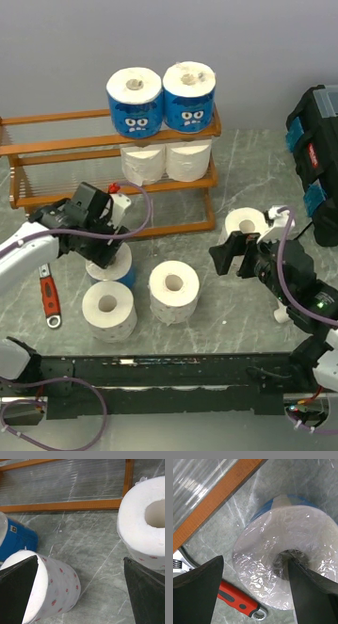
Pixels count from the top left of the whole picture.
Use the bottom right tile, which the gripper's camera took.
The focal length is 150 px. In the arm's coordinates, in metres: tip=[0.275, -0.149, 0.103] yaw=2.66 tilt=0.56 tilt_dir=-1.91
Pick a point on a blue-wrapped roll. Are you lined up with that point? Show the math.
Blue-wrapped roll: pixel (308, 538)
Where the gripper would land: (255, 559)
Offset right in the image ≈ 0.047 m
Offset up in the image ≈ 0.028 m
Image right, in the arm's axes = (cos(yaw), sin(yaw)) = (cos(2.66), sin(2.66)) = (-0.886, 0.463)
Image up, in the arm's axes = (-sin(yaw), cos(yaw)) = (-0.463, -0.886)
Move = offset right · image right + offset up · image up = 0.047 · (-0.886, 0.463) + 0.028 · (-0.463, -0.886) = (-0.055, -0.003) m
Target = tip + move = (0.275, -0.149) + (-0.055, -0.003) = (0.220, -0.152) m
Length of the move = √((-0.055)² + (-0.003)²) = 0.055 m
Lined up (within 0.02 m)? 0.055 ≥ 0.02, so no
